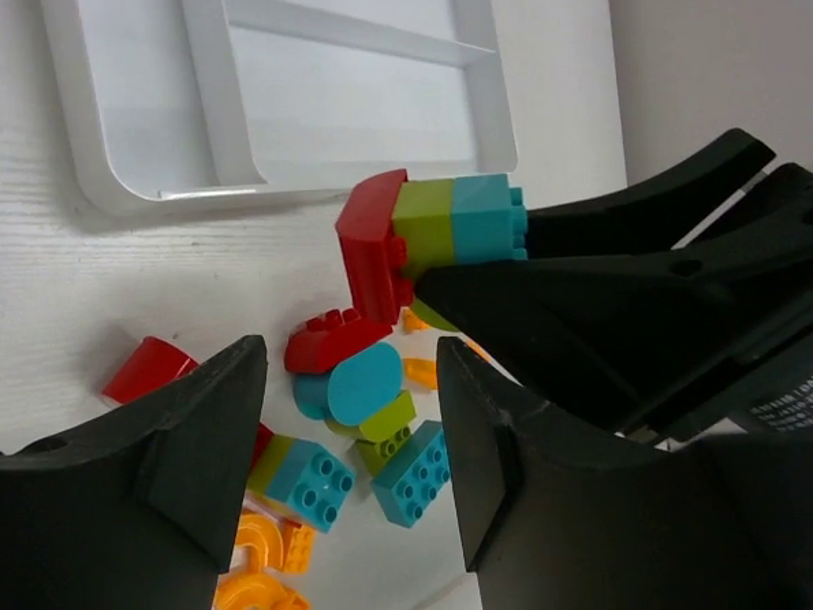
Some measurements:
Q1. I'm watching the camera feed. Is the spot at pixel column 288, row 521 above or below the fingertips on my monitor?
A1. below

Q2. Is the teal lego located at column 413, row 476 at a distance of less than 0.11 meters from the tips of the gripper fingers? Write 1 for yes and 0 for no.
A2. 0

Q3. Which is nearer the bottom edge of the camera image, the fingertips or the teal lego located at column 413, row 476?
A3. the teal lego located at column 413, row 476

